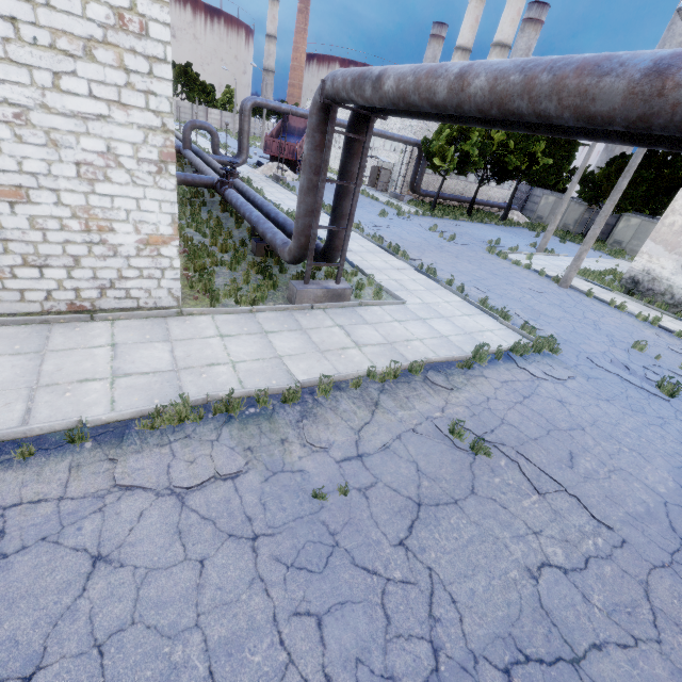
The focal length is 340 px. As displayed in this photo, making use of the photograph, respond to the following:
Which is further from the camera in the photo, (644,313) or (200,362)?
(644,313)

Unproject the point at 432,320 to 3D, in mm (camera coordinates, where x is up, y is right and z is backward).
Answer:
(646, 2833, -10602)

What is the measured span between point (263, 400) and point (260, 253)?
7720mm

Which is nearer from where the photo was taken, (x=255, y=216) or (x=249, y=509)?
(x=249, y=509)

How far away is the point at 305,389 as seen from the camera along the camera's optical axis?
21.6ft

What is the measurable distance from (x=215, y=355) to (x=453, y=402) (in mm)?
5020

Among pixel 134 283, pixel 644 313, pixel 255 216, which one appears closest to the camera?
pixel 134 283

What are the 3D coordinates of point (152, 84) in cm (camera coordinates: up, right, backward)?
(446, -327, -593)

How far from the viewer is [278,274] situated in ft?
36.9

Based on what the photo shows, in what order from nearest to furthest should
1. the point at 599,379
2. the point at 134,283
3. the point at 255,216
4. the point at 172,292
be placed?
1. the point at 134,283
2. the point at 172,292
3. the point at 599,379
4. the point at 255,216

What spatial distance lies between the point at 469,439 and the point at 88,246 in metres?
8.23

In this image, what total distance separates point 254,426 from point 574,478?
5595mm

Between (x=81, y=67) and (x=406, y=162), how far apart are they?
109ft

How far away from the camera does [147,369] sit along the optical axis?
241 inches

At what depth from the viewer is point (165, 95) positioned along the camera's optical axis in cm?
609

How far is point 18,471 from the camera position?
4180 millimetres

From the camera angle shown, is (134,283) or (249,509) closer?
(249,509)

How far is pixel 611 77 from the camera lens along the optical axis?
299 cm

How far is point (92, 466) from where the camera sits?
14.5ft

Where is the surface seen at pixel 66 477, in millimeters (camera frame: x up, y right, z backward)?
(-1699, -3404, -4230)

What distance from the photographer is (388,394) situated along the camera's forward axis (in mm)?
6961

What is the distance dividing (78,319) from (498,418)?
8805mm

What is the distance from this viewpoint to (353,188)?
29.1 ft
